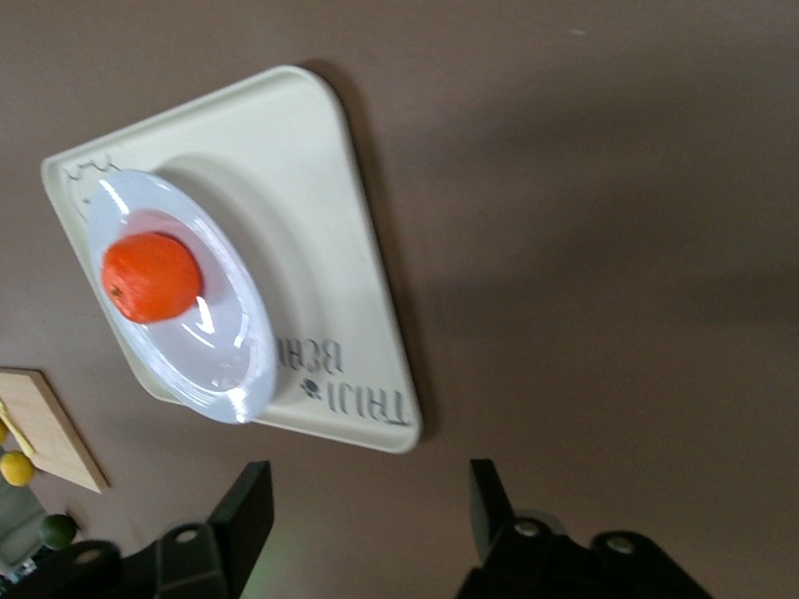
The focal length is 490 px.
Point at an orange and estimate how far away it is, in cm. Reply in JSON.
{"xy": [151, 277], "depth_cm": 36.5}
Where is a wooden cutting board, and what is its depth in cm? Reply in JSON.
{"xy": [34, 408], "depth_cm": 83.1}
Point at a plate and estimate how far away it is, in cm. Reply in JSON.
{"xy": [212, 355], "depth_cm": 44.9}
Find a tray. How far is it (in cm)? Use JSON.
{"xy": [259, 150], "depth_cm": 31.3}
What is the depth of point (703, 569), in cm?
27.1
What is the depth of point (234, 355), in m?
0.423
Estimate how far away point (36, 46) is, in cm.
40.2
